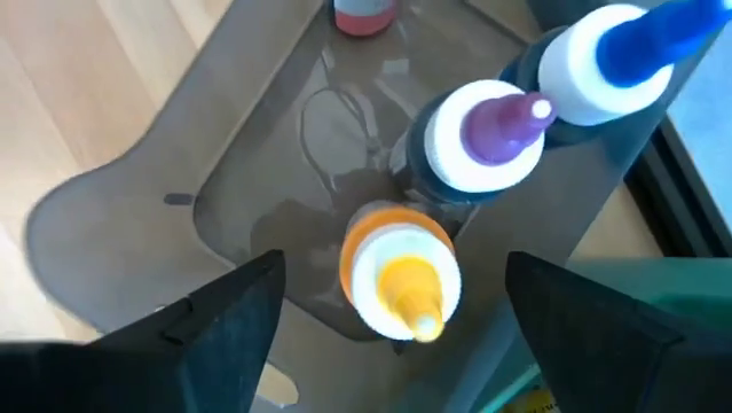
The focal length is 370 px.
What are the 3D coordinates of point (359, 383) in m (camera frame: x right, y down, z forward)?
(-0.004, 0.091, 0.191)

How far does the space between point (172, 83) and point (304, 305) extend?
0.431 ft

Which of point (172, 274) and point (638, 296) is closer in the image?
point (638, 296)

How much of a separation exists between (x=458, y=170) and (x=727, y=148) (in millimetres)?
188

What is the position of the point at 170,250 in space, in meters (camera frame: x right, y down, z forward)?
(-0.100, 0.022, 0.189)

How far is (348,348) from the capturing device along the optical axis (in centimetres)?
19.1

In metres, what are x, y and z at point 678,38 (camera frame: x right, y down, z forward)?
(0.062, -0.033, 0.073)

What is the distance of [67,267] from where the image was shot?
188 millimetres

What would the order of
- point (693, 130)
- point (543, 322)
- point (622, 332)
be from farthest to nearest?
point (693, 130), point (543, 322), point (622, 332)

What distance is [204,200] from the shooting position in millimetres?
189

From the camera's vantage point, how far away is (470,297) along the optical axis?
7.43 inches

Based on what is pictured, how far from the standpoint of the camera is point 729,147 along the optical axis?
0.187 m

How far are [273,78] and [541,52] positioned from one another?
13.1 centimetres

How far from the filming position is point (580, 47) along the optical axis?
8.9 centimetres

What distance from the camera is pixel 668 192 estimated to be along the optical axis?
6.89 inches

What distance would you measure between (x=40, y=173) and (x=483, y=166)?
217 mm

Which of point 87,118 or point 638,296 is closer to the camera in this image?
point 638,296

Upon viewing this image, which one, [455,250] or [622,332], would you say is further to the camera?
[455,250]

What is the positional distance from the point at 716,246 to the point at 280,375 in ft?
0.723

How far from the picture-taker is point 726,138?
0.187m

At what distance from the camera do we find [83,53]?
0.186 meters

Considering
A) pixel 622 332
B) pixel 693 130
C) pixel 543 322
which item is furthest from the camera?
pixel 693 130

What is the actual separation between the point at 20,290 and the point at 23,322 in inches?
0.65
